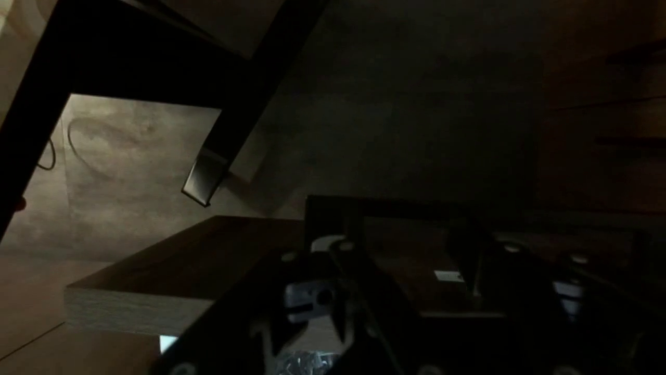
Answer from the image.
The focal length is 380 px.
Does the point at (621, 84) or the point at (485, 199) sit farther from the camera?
The point at (485, 199).

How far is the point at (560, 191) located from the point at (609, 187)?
Approximately 170 millimeters.

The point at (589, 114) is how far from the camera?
Approximately 637 millimeters.

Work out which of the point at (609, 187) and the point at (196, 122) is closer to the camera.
The point at (609, 187).

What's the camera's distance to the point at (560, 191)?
Approximately 743 millimeters.

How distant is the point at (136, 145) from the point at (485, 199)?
Approximately 927 millimeters.

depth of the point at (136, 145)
Approximately 1039 millimeters.

